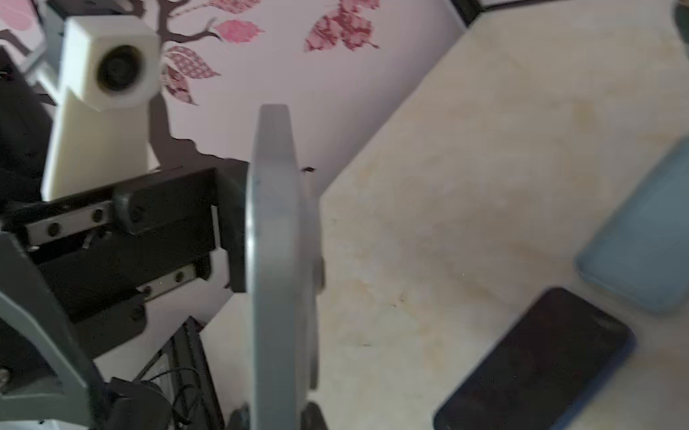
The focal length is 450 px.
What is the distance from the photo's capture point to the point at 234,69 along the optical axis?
2.318ft

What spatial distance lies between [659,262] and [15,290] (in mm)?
405

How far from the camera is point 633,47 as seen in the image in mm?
527

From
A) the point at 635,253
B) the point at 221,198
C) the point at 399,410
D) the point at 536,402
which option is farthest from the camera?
the point at 399,410

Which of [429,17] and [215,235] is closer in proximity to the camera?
[215,235]

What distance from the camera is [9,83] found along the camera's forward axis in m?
0.211

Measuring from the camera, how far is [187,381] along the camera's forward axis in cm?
64.6

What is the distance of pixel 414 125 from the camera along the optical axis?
28.08 inches

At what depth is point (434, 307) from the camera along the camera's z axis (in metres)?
0.468

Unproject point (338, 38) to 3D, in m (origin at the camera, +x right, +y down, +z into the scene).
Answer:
(-0.015, -0.292, 0.772)

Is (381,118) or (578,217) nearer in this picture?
(578,217)

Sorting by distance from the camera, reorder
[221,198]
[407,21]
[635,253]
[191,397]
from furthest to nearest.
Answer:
[407,21] > [191,397] > [635,253] > [221,198]

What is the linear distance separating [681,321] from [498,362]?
0.118m

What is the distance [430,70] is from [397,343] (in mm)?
486

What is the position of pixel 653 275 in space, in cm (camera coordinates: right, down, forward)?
(21.6, 3.8, 36.7)

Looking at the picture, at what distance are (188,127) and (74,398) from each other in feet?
2.049

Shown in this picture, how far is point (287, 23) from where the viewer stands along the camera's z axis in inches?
28.60

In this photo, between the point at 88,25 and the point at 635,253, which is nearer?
the point at 88,25

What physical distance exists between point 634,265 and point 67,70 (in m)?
0.399

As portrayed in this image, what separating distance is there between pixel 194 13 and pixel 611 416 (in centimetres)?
66.4

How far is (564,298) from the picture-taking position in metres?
0.385

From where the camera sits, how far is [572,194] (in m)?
0.456

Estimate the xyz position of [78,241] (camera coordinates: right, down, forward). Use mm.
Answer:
(-126, 11, 196)
